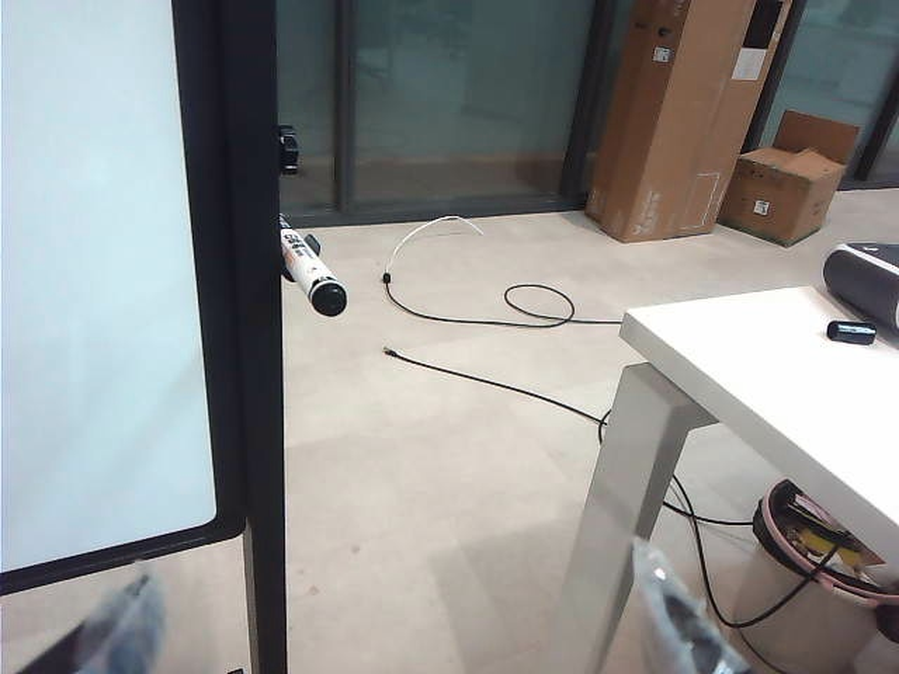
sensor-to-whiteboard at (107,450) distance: 32.3 cm
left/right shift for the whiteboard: left: 17.1 cm
